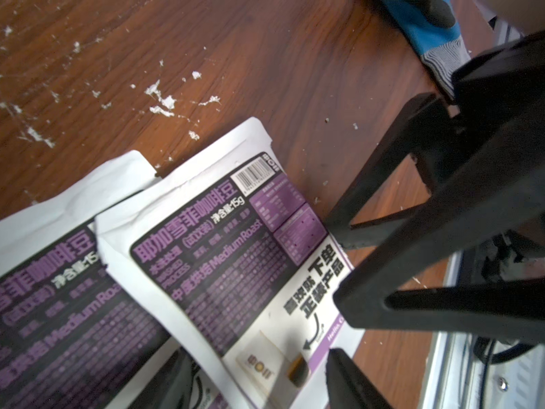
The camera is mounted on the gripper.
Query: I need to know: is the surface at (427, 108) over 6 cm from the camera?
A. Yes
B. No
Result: A
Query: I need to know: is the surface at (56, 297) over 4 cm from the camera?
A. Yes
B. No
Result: A
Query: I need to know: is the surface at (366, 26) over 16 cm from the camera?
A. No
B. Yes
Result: B
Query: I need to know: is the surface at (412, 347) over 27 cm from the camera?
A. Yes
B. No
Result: B
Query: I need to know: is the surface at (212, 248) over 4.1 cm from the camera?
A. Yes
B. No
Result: A
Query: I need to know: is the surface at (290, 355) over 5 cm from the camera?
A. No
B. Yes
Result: B
